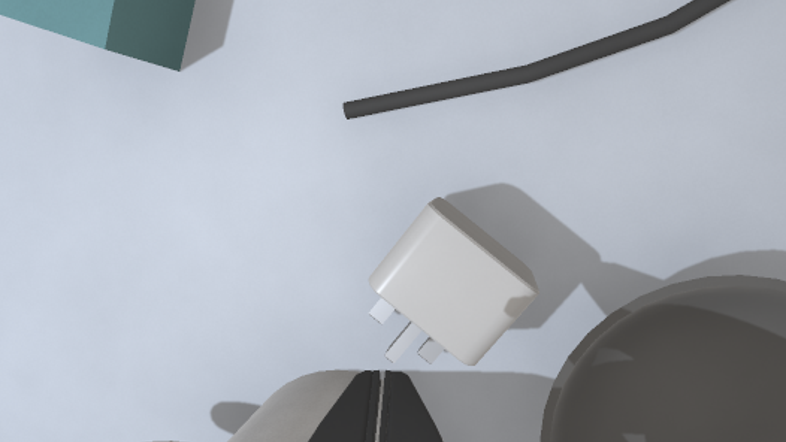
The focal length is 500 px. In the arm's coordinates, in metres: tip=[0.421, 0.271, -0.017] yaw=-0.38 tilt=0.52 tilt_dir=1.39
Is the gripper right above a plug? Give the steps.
Plug: pixel (450, 285)
Spot straight below the gripper: (414, 314)
Gap right in the image ≈ 0.010 m
Gap up in the image ≈ 0.009 m
Image right, in the arm's axes = (cos(yaw), sin(yaw)) = (cos(-0.38), sin(-0.38)) = (0.929, -0.371)
Image up, in the arm's axes = (-sin(yaw), cos(yaw)) = (0.371, 0.929)
Move = gap right × image right + gap up × image up = 0.010 × (0.929, -0.371) + 0.009 × (0.371, 0.929) = (0.013, 0.005) m
New position = tip + move = (0.421, 0.271) + (0.013, 0.005) = (0.434, 0.276) m
Distance to move = √(0.013² + 0.005²) = 0.014 m
Lined up (within 0.02 m)? 0.014 < 0.02, so yes
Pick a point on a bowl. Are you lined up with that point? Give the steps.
Bowl: pixel (726, 403)
Spot straight below the gripper: (414, 314)
Gap right in the image ≈ 0.103 m
Gap up in the image ≈ -0.037 m
Image right, in the arm's axes = (cos(yaw), sin(yaw)) = (cos(-0.38), sin(-0.38)) = (0.929, -0.371)
Image up, in the arm's axes = (-sin(yaw), cos(yaw)) = (0.371, 0.929)
Move = gap right × image right + gap up × image up = 0.103 × (0.929, -0.371) + (-0.037) × (0.371, 0.929) = (0.082, -0.073) m
New position = tip + move = (0.421, 0.271) + (0.082, -0.073) = (0.503, 0.198) m
Distance to move = √(0.082² + (-0.073)²) = 0.110 m
Lined up (within 0.02 m)? 0.110 ≥ 0.02, so no
